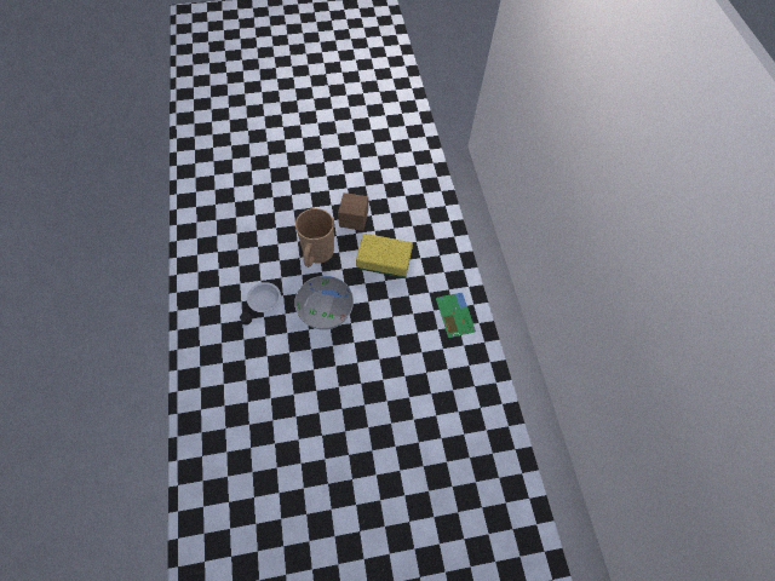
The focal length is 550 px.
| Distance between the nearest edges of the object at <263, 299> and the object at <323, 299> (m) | 0.036 |
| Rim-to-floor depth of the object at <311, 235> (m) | 0.085 |
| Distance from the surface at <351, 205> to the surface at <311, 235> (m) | 0.100 |
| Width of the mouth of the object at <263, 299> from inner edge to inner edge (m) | 0.055 |
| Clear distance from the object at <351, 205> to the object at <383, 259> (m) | 0.027 |
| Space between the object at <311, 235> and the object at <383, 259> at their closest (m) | 0.051 |
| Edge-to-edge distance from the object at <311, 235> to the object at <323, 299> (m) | 0.026 |
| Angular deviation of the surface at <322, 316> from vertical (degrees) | 90 |
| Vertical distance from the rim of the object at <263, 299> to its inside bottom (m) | 0.010 |
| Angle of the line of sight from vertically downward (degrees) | 28 |
